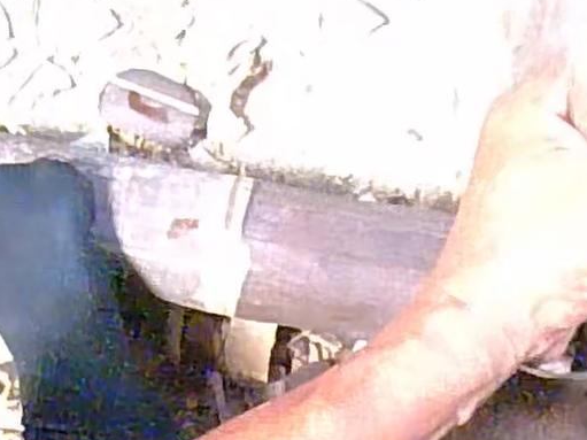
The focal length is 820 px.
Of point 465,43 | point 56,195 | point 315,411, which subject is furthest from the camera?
point 465,43

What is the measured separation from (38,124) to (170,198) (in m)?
0.14

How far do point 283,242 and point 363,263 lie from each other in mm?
40

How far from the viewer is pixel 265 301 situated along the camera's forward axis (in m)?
0.42

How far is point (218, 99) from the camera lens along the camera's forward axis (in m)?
0.49

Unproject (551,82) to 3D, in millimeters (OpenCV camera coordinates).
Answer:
(91, -50, 310)

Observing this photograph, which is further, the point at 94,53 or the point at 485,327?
the point at 94,53

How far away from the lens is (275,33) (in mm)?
492

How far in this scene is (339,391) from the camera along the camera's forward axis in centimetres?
29.0

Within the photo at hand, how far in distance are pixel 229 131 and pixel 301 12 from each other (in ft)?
0.27

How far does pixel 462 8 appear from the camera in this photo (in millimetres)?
486

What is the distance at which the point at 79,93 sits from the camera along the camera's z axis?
0.49 meters

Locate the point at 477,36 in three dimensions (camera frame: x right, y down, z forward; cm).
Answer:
(10.3, -10.5, 48.5)

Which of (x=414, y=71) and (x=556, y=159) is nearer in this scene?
(x=556, y=159)

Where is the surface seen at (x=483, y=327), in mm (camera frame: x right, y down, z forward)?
(65, 37, 299)

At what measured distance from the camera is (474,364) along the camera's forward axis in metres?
0.30

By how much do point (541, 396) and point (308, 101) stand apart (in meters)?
0.20

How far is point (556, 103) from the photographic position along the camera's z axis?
30.7 centimetres

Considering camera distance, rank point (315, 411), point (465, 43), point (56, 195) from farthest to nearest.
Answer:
point (465, 43)
point (56, 195)
point (315, 411)

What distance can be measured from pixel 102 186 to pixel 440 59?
20.8 centimetres

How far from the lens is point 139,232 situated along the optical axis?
0.41 m

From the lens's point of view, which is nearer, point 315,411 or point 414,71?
point 315,411

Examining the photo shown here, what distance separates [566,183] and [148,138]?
0.27 m
